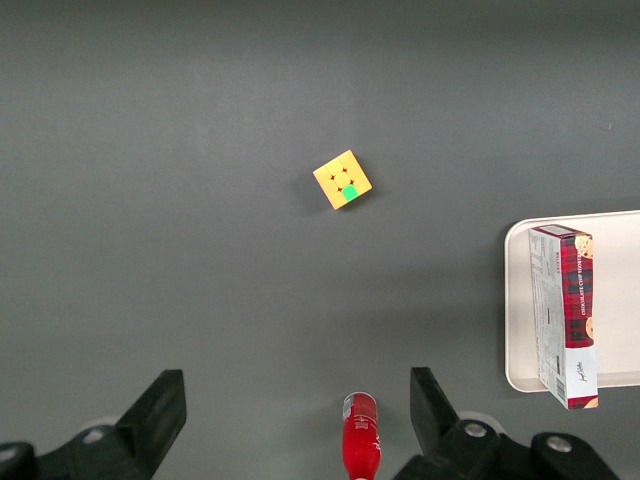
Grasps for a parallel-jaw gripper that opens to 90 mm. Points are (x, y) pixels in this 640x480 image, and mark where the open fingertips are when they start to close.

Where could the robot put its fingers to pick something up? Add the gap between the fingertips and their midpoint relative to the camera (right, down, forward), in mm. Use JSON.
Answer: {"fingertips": [[318, 194], [366, 165]], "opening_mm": 75, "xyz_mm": [26, -88, 521]}

